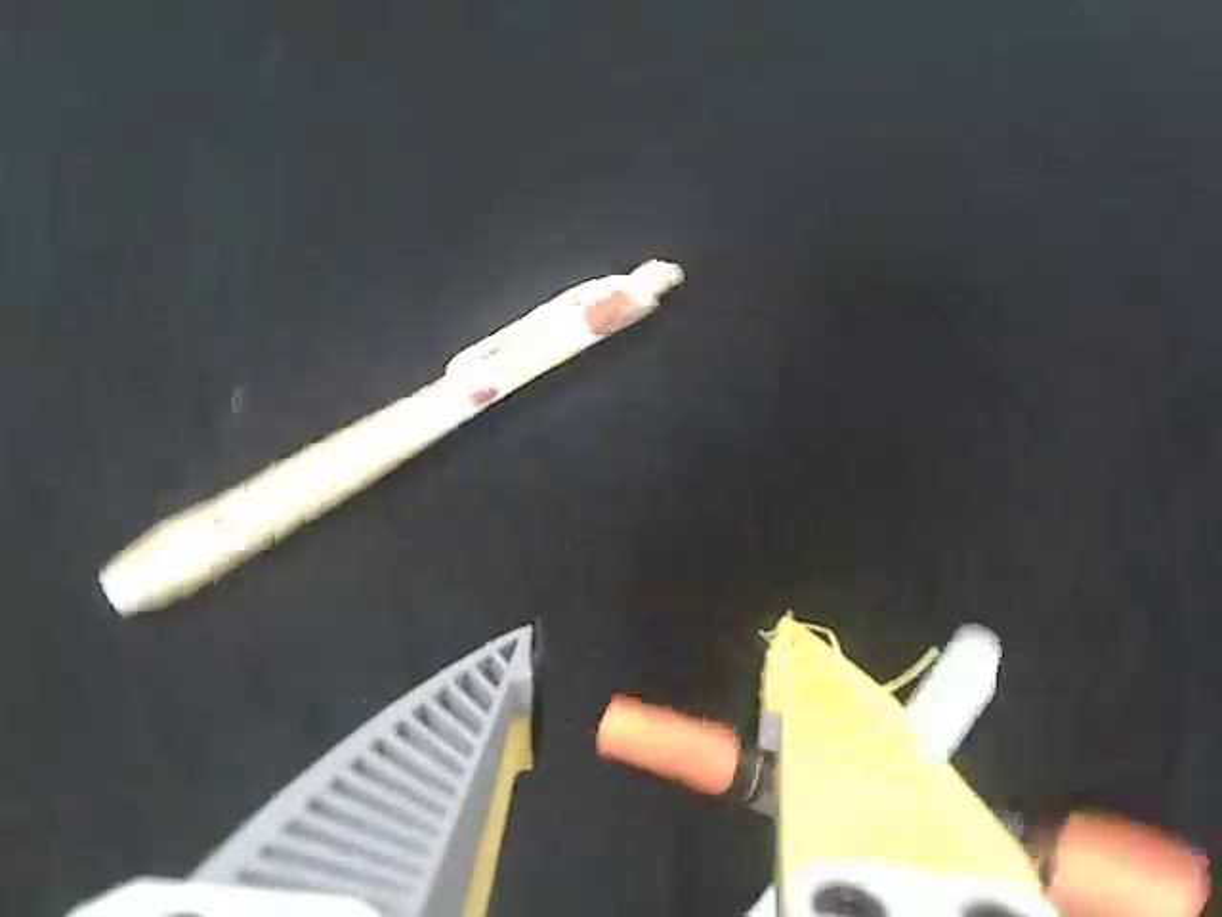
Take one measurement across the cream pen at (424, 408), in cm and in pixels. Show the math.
True size ≈ 14.5 cm
Edge pixels: (107, 599), (668, 262)
Size in the image = sqrt((668 - 107)^2 + (599 - 262)^2) = 654 px
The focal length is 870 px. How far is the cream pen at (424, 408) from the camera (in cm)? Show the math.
Distance = focal length * true size / size in the image = 870 * 14.5 / 654 = 19.3 cm
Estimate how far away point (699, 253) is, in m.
0.21
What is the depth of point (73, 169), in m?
0.20
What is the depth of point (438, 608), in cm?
19.0
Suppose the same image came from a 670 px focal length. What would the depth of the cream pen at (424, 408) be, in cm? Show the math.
Distance = focal length * true size / size in the image = 670 * 14.5 / 654 = 14.9 cm
